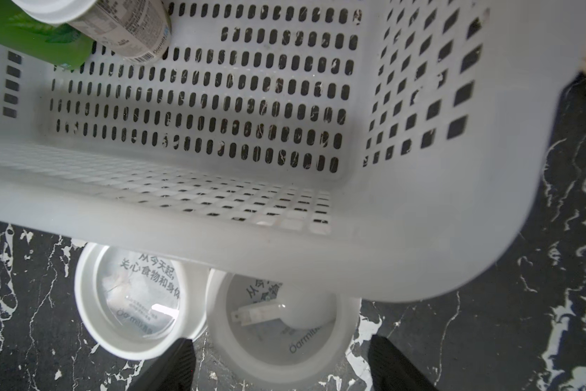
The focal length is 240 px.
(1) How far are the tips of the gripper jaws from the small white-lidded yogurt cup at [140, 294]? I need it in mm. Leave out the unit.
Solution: 82
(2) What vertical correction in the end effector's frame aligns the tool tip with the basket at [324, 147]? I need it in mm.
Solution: up by 52
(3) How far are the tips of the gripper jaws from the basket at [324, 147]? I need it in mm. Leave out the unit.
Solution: 123
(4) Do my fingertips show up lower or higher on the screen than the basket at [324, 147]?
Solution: lower
